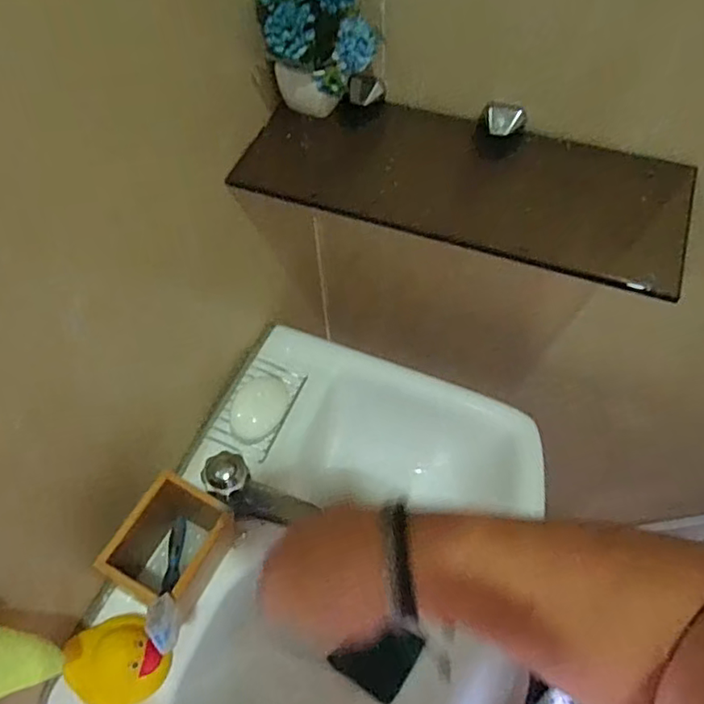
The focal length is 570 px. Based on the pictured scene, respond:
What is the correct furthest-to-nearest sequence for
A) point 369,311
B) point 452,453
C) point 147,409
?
point 369,311, point 452,453, point 147,409

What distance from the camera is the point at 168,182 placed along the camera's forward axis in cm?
54.2

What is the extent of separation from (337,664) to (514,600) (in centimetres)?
37.9

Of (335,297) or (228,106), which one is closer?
(228,106)

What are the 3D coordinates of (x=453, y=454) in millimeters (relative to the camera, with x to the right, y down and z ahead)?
(116, 116, 648)

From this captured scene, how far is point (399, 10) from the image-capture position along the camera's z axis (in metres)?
0.478

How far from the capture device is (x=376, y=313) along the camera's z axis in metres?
0.825

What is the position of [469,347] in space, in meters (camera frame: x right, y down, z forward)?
(0.163, -0.005, 0.788)

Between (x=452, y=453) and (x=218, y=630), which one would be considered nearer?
(x=218, y=630)

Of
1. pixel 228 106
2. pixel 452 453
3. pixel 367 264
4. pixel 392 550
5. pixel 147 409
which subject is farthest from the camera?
pixel 367 264

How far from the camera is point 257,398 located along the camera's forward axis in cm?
62.3

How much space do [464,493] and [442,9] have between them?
47.8cm

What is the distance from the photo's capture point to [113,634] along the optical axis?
1.468 feet

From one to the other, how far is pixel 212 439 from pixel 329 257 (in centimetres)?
29.3

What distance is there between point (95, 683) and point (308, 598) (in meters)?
0.224

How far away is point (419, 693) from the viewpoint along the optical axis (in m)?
0.569

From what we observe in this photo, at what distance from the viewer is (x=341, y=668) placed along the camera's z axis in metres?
0.588

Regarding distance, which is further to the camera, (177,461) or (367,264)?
(367,264)

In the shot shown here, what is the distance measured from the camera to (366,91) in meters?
0.537

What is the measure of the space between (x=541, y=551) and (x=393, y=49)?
17.05 inches

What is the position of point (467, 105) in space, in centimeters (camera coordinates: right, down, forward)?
(10.7, -23.0, 52.9)

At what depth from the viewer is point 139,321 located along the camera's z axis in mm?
556

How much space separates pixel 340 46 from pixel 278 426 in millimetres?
369
